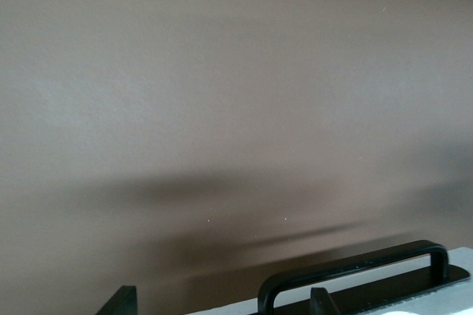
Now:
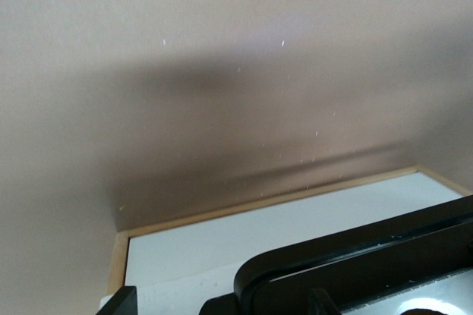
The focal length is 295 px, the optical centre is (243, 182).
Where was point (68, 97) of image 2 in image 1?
[139, 256]
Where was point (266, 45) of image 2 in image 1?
[273, 221]
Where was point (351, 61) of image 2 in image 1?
[330, 228]
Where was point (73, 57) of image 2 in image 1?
[149, 231]
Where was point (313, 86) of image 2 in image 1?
[305, 245]
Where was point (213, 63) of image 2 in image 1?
[238, 232]
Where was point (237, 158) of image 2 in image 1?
[250, 298]
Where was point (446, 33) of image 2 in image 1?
[390, 209]
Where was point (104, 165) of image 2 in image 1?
[152, 304]
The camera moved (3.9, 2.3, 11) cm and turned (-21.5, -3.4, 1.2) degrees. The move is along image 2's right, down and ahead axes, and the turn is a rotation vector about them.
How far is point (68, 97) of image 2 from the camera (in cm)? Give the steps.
Match in image 1: (139, 256)
Lens distortion: small
Corrected for the turn = (139, 256) rotated by (21.5, 3.4, -1.2) degrees = (161, 145)
Parallax in x = 161 - 68 = 93 px
Pixels from centre = 161 - 243 = -82 px
Depth = (focal length × move right - pixels from centre × move ahead) / parallax = (295 × 3.9 - (-82) × 11) / 93 = (1150.5 - (-902)) / 93 = 2052.5 / 93 = 22.1 cm
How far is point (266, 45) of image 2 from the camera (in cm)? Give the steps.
Match in image 1: (273, 221)
Lens distortion: small
Corrected for the turn = (273, 221) rotated by (21.5, 3.4, -1.2) degrees = (292, 108)
Parallax in y = 108 - 45 = 63 px
Pixels from centre = 108 - 182 = -74 px
Depth = (focal length × move down - pixels from centre × move ahead) / parallax = (295 × 2.3 - (-74) × 11) / 63 = (678.5 - (-814)) / 63 = 1492.5 / 63 = 23.7 cm
